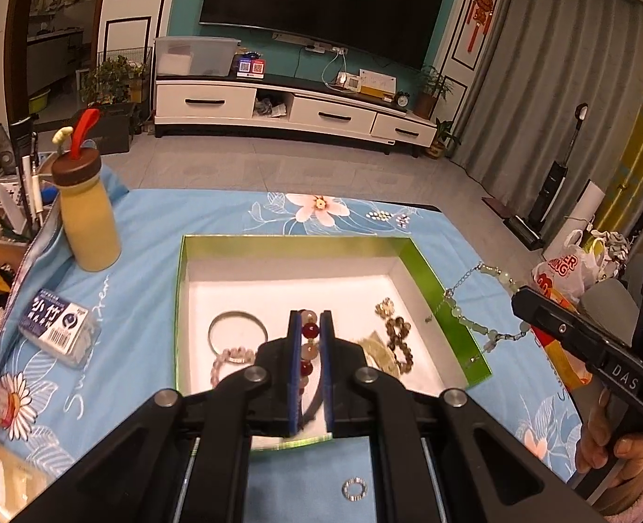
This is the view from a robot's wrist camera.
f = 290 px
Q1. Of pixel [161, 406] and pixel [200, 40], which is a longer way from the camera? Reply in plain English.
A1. It's pixel [200, 40].

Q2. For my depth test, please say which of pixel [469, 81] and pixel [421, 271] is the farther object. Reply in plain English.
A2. Pixel [469, 81] is further away.

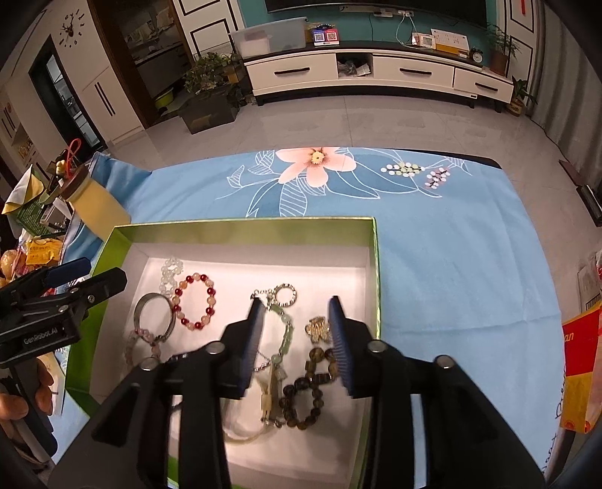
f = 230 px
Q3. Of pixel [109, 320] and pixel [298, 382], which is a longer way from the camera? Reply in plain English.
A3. It's pixel [109, 320].

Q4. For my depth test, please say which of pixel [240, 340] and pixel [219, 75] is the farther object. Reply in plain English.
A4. Pixel [219, 75] is further away.

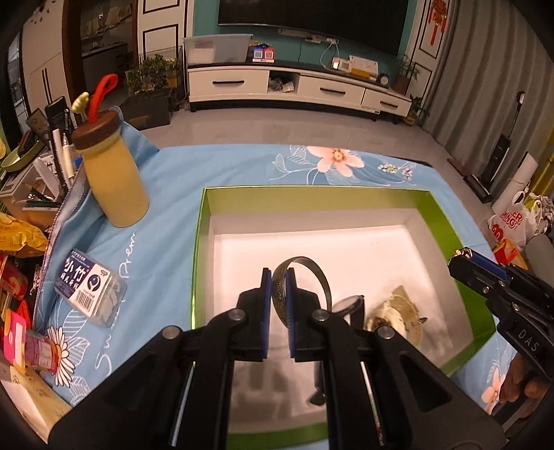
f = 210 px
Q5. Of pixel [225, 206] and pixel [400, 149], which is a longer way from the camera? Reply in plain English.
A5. It's pixel [400, 149].

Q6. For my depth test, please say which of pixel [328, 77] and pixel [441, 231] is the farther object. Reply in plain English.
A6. Pixel [328, 77] is further away.

